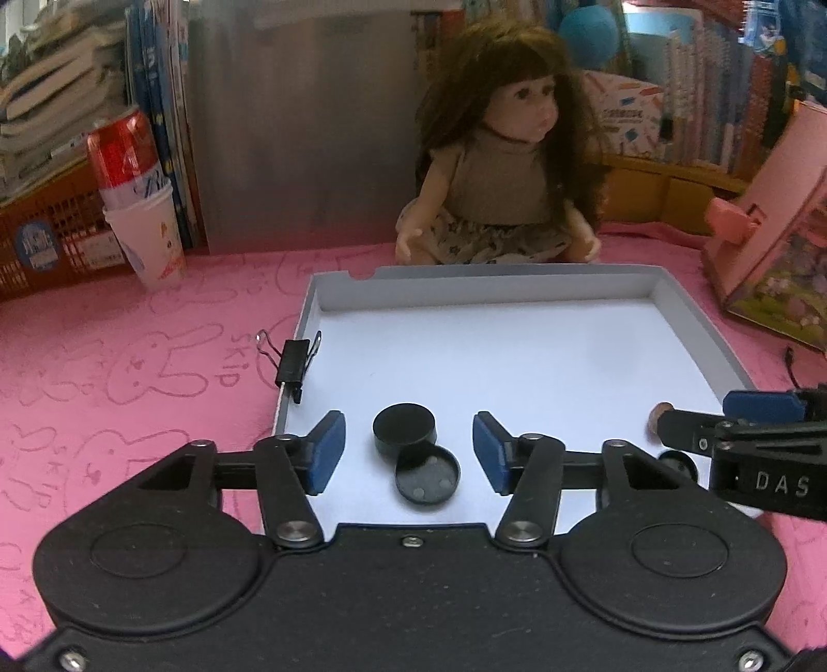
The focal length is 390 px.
Weighing the paper cup against the black round cap for camera distance, the nearer is the black round cap.
Comparing how far the black upturned lid and the white tray are from the camera, the farther is the white tray.
The range from the camera to the black binder clip is 209 mm.
As the crow flies, the doll at pixel (509, 171) to the black binder clip at pixel (295, 363) is 234 mm.
Width-wise, the black round cap comes in at 33 mm.
